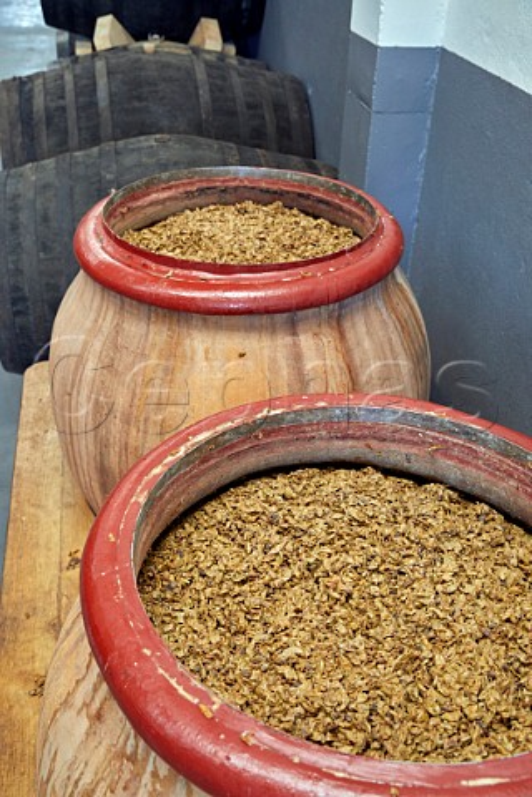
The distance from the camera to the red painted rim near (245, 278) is one hundred ninety-four centimetres.
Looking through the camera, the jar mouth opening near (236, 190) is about two hundred forty centimetres away.
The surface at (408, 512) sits one hundred seventy-eight centimetres from the camera.
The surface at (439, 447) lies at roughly one hundred seventy-nine centimetres from the camera.
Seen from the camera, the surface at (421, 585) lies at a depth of one hundred sixty-seven centimetres.
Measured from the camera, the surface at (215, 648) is one hundred fifty-nine centimetres away.
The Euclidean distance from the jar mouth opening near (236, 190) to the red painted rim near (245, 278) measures fifty-one centimetres.
